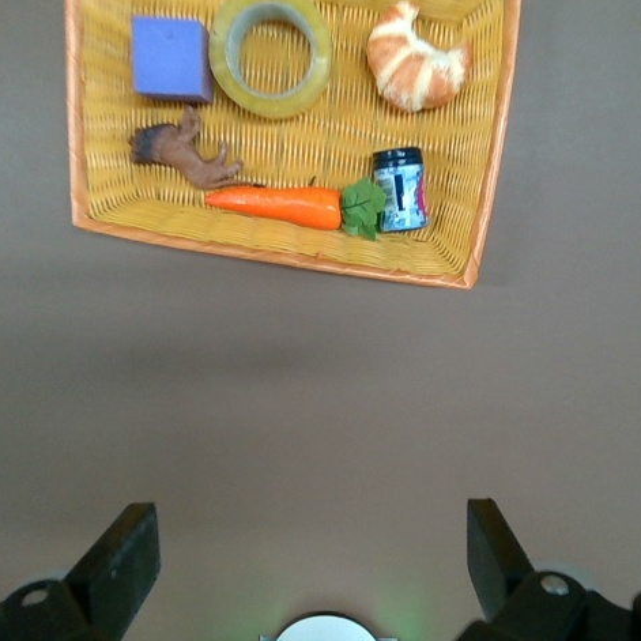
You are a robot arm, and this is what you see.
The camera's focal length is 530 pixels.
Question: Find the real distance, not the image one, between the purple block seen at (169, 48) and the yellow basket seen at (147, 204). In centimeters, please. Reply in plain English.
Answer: Taking depth into account, the purple block seen at (169, 48) and the yellow basket seen at (147, 204) are 15.2 cm apart.

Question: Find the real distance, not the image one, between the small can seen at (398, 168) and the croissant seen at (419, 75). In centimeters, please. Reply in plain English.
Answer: Taking depth into account, the small can seen at (398, 168) and the croissant seen at (419, 75) are 8.4 cm apart.

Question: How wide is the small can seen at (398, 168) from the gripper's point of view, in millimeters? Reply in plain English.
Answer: A grasp on the small can seen at (398, 168) requires a jaw opening of about 38 mm.

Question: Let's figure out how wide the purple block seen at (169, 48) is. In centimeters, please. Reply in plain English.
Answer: The purple block seen at (169, 48) is roughly 6.6 cm across.

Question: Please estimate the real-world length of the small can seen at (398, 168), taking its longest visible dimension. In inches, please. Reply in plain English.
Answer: Taking its longest dimension, the small can seen at (398, 168) measures about 3.1 in.

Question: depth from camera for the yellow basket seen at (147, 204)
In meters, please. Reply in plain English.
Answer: In camera coordinates, the yellow basket seen at (147, 204) has a depth of 0.540 m.

